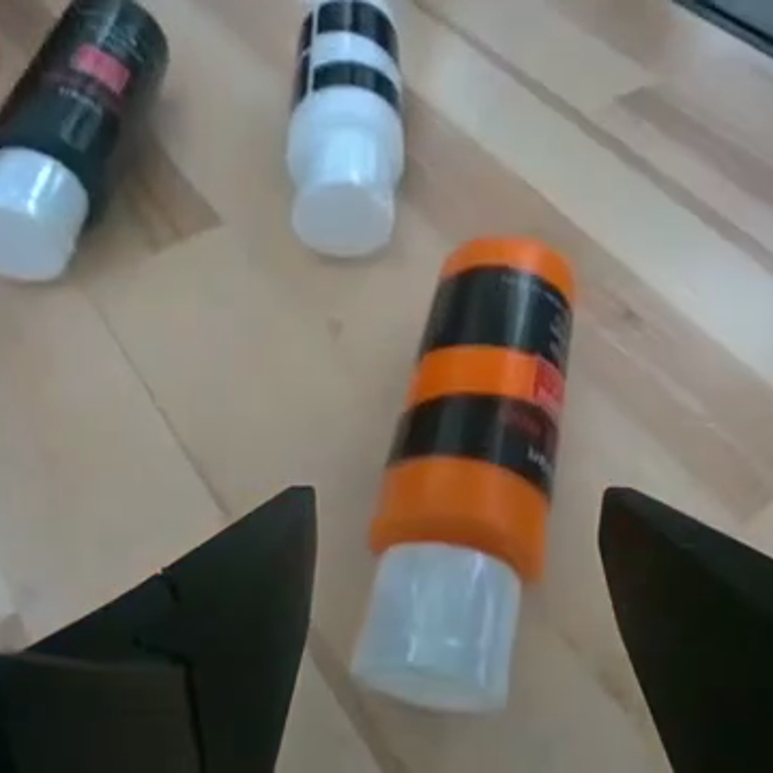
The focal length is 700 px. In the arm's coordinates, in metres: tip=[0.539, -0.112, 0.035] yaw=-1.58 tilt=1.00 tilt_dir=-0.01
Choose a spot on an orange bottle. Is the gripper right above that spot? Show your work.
Orange bottle: at (469, 439)
Spot straight below the gripper: (469, 545)
Error right in the picture ≈ 0.001 m
Error up in the picture ≈ 0.020 m
Picture right, in the arm's axes = (cos(yaw), sin(yaw)) = (cos(-1.58), sin(-1.58)) = (-0.009, -1.000)
Picture up, in the arm's axes = (-sin(yaw), cos(yaw)) = (1.000, -0.009)
Move = error right × picture right + error up × picture up = 0.001 × (-0.009, -1.000) + 0.020 × (1.000, -0.009) = (0.020, -0.001) m
Goal = tip + move = (0.539, -0.112) + (0.020, -0.001) = (0.559, -0.113) m
Distance to move = √(0.020² + (-0.001)²) = 0.02002 m
Lined up (within 0.02 m)? 0.02002 ≥ 0.02, so no
